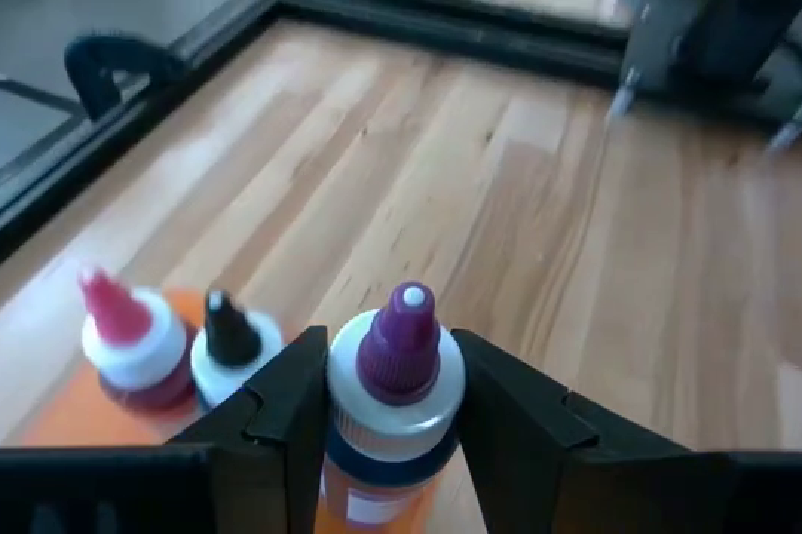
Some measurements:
If the red-tipped bottle at pixel column 119, row 344 were pushed sideways toward the image's nearest edge, would it go right or left? -> left
If I poke the red-tipped bottle at pixel column 119, row 344 on its left side, will it slide toward the centre of the photo? -> yes
